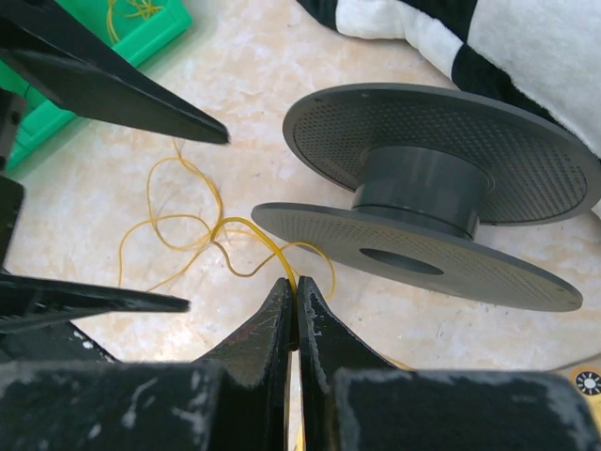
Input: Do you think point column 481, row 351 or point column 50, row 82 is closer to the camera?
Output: Point column 50, row 82 sits closer.
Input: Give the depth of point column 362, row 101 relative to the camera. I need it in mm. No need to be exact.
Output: Estimated at 207mm.
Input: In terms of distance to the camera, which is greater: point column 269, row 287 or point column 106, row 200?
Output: point column 106, row 200
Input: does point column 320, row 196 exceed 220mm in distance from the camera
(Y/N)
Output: Y
